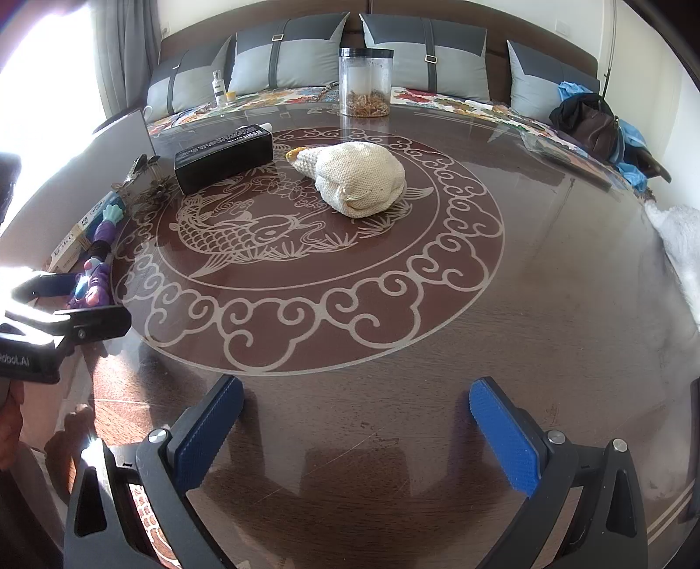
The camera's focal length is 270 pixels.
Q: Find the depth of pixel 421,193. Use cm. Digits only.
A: 21
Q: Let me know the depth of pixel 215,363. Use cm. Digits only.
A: 12
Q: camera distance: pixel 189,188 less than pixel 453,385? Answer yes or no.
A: no
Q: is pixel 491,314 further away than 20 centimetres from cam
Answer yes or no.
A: no
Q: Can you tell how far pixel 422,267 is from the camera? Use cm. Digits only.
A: 16
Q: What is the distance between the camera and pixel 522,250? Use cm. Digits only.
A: 17
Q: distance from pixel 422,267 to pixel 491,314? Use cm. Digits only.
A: 5
